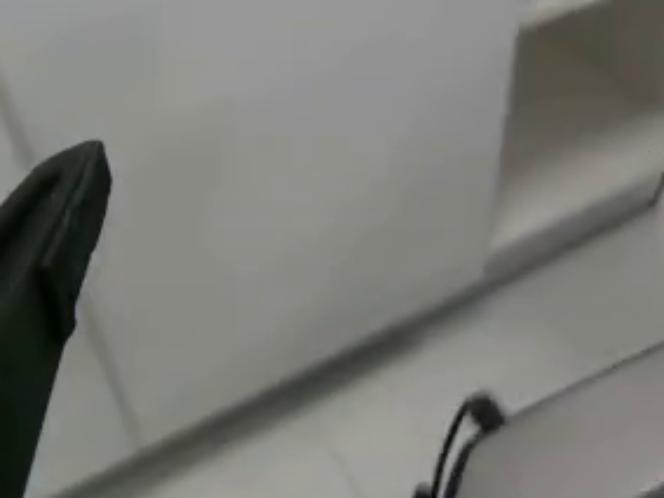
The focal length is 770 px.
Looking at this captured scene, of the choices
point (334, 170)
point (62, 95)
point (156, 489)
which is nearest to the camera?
point (62, 95)

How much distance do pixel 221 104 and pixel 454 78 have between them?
0.208 metres

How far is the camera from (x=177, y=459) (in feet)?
2.617

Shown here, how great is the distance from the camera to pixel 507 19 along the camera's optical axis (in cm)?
61.7

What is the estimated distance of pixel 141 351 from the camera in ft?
2.011

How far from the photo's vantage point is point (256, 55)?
1.667ft

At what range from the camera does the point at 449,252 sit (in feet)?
2.512

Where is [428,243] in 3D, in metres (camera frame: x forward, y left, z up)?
(0.740, -0.091, 0.007)

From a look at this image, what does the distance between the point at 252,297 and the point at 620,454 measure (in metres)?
0.306

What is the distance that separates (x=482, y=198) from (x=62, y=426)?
1.385 feet

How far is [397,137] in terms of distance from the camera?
2.059 feet

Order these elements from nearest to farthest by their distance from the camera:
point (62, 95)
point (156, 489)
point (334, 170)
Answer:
point (62, 95) → point (334, 170) → point (156, 489)

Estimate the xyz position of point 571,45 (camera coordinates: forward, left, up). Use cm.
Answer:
(104.7, -33.0, 28.2)

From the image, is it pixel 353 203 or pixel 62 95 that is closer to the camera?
pixel 62 95

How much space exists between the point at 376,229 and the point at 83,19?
33.0 centimetres

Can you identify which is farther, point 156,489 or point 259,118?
point 156,489

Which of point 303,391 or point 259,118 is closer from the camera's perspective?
point 259,118

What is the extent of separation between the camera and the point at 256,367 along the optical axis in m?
0.705

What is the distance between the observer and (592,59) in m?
1.029

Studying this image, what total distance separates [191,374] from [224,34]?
305 millimetres

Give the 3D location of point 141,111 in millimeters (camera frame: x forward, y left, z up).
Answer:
(486, 121, 87)

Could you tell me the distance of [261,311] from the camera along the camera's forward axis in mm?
664

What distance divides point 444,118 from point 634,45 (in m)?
0.457
